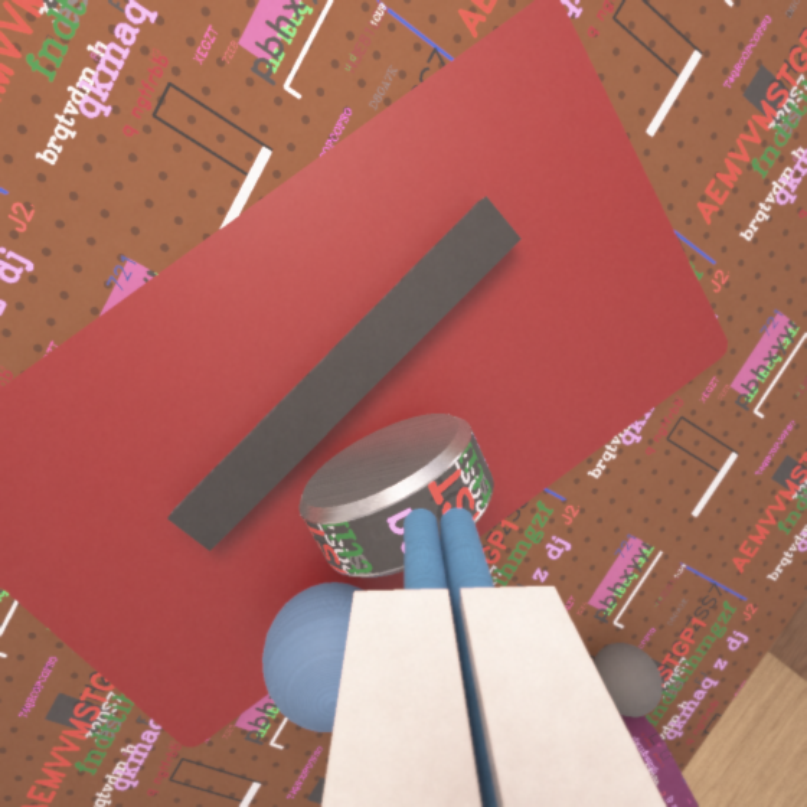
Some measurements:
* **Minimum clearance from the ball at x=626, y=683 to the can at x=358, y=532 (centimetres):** 15.9
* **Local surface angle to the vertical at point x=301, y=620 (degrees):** 20
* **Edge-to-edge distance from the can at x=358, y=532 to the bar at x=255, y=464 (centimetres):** 1.0
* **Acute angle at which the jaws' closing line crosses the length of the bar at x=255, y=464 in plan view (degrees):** 43
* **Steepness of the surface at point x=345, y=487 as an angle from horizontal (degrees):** 90
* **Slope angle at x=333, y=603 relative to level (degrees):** 79
